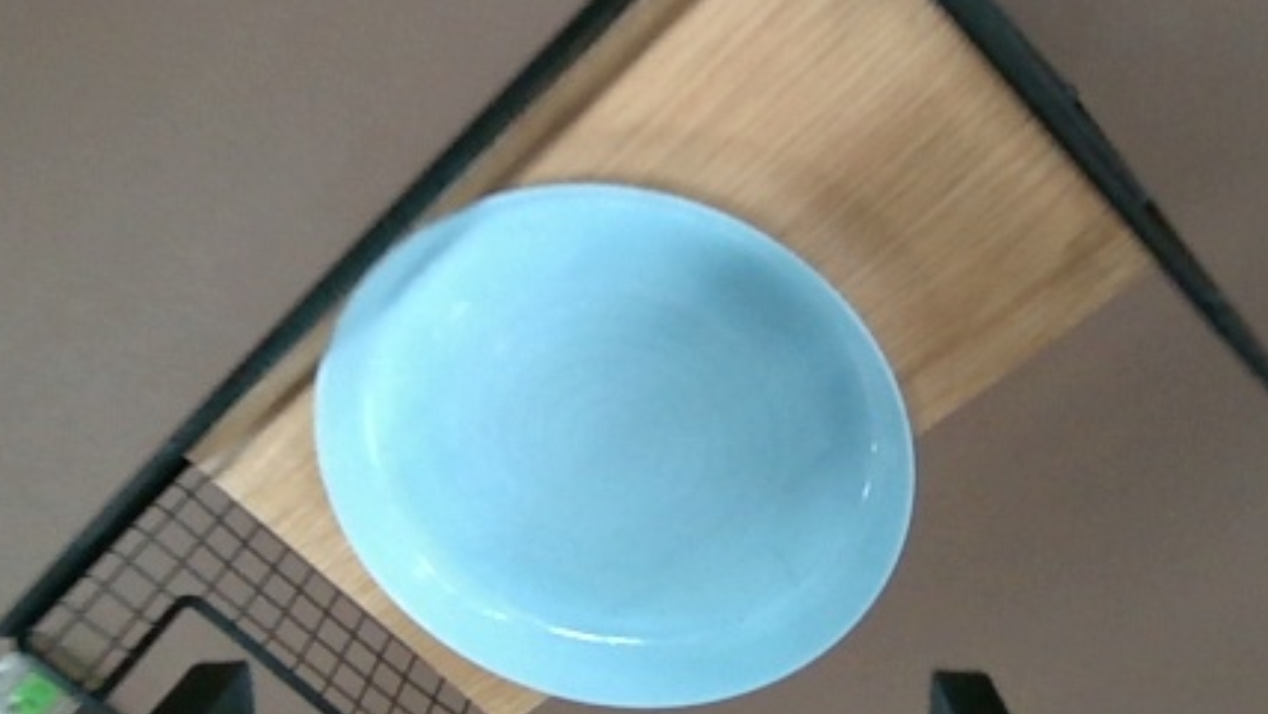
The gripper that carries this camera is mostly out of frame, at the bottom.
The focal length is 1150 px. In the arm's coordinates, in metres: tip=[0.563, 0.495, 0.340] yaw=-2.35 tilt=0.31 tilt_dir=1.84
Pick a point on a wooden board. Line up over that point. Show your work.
Wooden board: at (786, 84)
Where the gripper would land: (735, 255)
Gap right in the picture ≈ 0.013 m
Gap up in the picture ≈ 0.049 m
Picture right, in the arm's axes = (cos(yaw), sin(yaw)) = (cos(-2.35), sin(-2.35)) = (-0.703, -0.711)
Picture up, in the arm's axes = (-sin(yaw), cos(yaw)) = (0.711, -0.703)
Move = gap right × picture right + gap up × picture up = 0.013 × (-0.703, -0.711) + 0.049 × (0.711, -0.703) = (0.026, -0.044) m
Target = tip + move = (0.563, 0.495) + (0.026, -0.044) = (0.589, 0.451) m
Distance to move = √(0.026² + (-0.044)²) = 0.051 m
Lined up before the move (within 0.02 m)? 0.051 ≥ 0.02, so no
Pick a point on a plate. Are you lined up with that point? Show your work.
Plate: at (617, 454)
Where the gripper would land: (735, 255)
Gap right in the picture ≈ -0.039 m
Gap up in the picture ≈ -0.074 m
Picture right, in the arm's axes = (cos(yaw), sin(yaw)) = (cos(-2.35), sin(-2.35)) = (-0.703, -0.711)
Picture up, in the arm's axes = (-sin(yaw), cos(yaw)) = (0.711, -0.703)
Move = gap right × picture right + gap up × picture up = -0.039 × (-0.703, -0.711) + (-0.074) × (0.711, -0.703) = (-0.025, 0.080) m
Target = tip + move = (0.563, 0.495) + (-0.025, 0.080) = (0.538, 0.575) m
Distance to move = √((-0.025)² + 0.080²) = 0.084 m
Lined up (within 0.02 m)? 0.084 ≥ 0.02, so no
